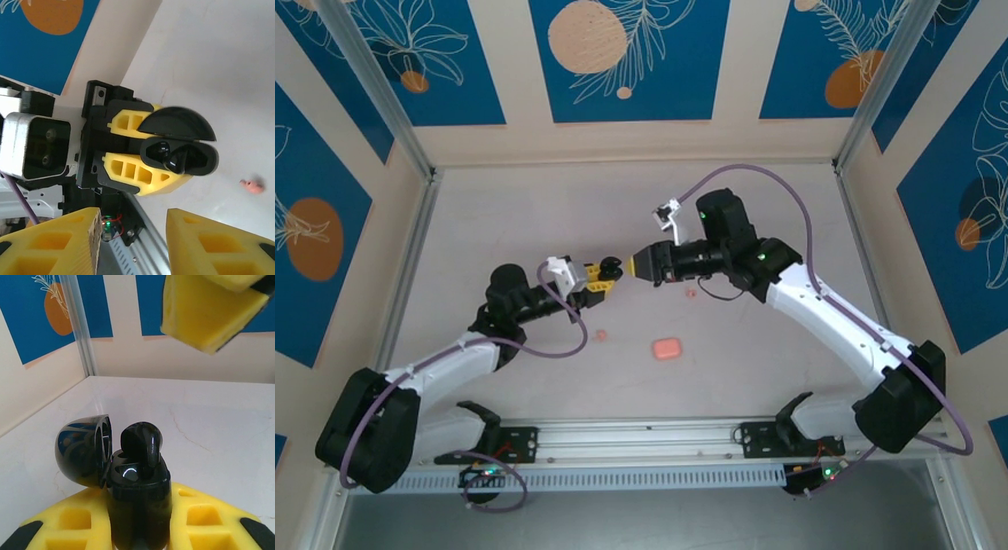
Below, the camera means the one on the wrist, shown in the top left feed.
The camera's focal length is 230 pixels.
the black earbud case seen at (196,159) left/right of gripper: Right.
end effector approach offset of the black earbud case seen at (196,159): 46 millimetres.
